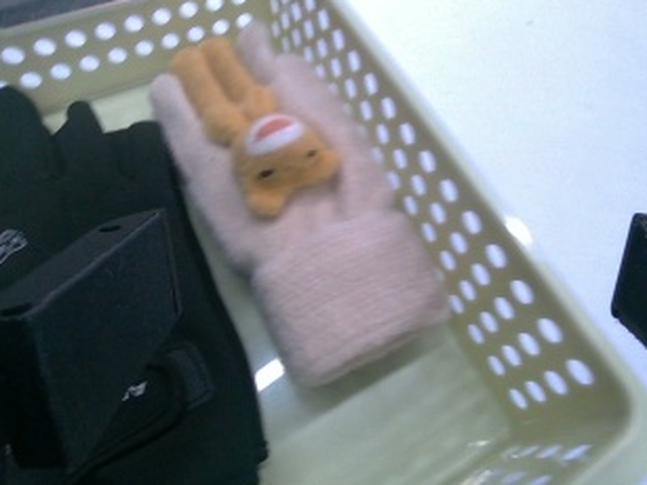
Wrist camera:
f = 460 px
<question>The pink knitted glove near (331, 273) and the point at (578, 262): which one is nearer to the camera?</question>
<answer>pink knitted glove near (331, 273)</answer>
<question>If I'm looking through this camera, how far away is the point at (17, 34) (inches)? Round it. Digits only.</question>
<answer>9</answer>
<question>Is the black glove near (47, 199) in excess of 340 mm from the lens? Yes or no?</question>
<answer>No</answer>
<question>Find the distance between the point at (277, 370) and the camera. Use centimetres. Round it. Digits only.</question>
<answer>20</answer>
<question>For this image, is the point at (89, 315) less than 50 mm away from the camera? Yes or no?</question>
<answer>No</answer>
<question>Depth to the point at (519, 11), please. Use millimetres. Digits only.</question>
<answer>324</answer>
